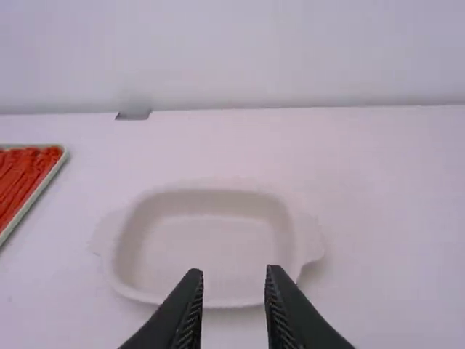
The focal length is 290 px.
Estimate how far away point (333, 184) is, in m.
0.395
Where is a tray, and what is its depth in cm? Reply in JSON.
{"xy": [9, 229], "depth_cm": 35.2}
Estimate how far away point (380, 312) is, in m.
0.267
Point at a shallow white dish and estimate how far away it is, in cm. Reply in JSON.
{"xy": [227, 228], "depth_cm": 34.4}
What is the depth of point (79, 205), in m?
0.388
